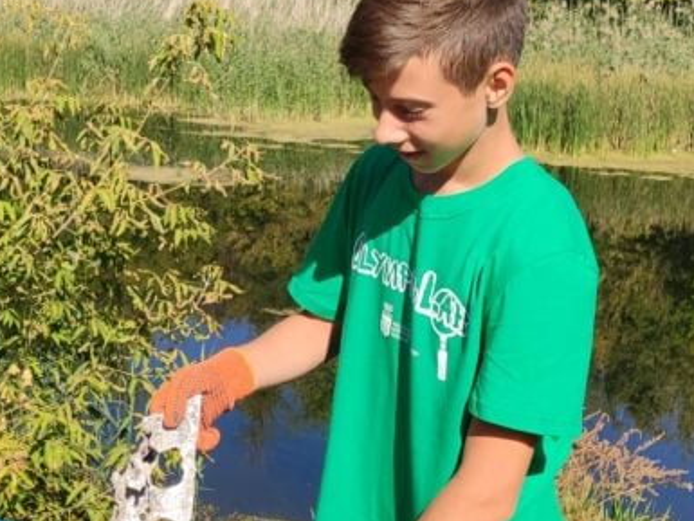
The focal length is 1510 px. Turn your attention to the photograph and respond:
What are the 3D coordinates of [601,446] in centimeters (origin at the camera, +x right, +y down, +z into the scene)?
(97, 71, 582)

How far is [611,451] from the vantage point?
18.8 feet

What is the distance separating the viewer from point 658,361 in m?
8.03

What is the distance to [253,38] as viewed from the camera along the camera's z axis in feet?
50.8

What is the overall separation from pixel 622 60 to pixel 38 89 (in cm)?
1287

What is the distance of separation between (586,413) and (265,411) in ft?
4.78

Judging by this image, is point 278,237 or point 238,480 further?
point 278,237

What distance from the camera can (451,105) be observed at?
1914mm

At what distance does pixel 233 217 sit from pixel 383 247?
26.5 ft

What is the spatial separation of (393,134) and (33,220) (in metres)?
2.15

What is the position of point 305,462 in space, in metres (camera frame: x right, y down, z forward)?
(-0.17, 0.84, 6.24)

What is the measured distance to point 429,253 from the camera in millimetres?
2016

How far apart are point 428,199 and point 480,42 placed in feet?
0.81

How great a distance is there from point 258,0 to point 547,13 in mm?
3678

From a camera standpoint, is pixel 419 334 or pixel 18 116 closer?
pixel 419 334

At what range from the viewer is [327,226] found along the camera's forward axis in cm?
237

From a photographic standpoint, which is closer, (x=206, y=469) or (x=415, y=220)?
(x=415, y=220)

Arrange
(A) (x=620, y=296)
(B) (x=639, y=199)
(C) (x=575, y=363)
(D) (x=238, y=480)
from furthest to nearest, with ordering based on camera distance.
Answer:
(B) (x=639, y=199)
(A) (x=620, y=296)
(D) (x=238, y=480)
(C) (x=575, y=363)

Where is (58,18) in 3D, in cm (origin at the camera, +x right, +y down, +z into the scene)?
(-80, -67, 416)

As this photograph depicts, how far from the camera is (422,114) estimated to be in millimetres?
1925

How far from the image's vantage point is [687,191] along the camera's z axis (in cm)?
1240

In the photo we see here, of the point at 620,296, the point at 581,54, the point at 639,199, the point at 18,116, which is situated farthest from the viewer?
the point at 581,54

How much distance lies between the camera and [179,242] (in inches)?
159
